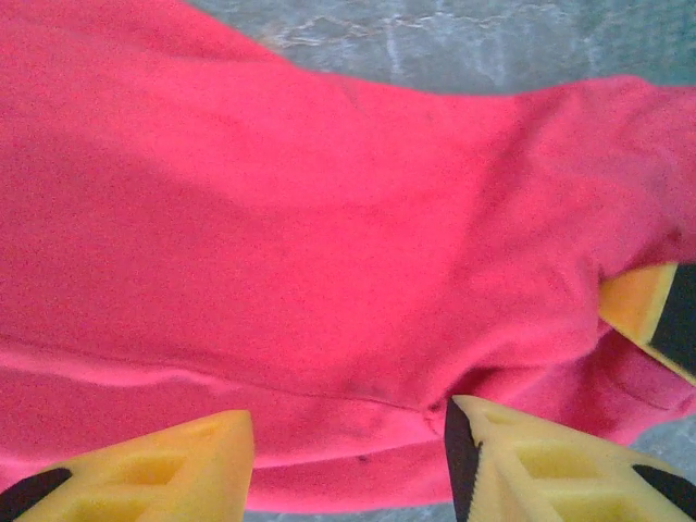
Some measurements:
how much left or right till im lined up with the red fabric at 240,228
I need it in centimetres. 4.2 to the left
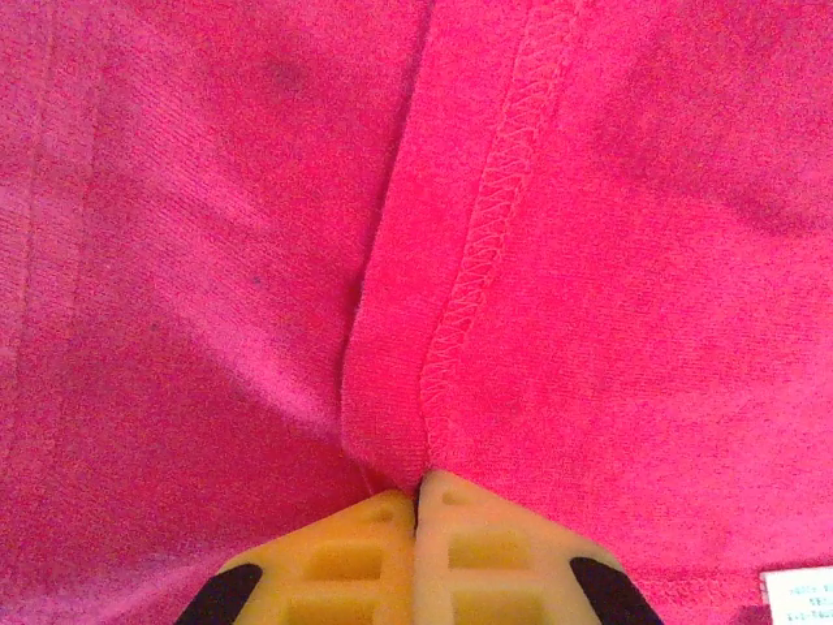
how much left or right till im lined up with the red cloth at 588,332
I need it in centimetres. 3.2 to the right
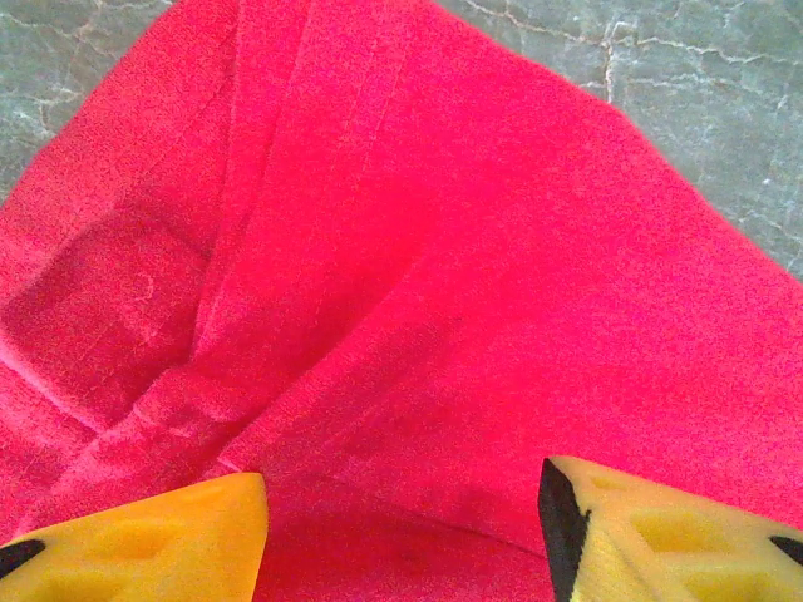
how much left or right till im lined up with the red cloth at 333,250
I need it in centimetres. 1.7 to the left
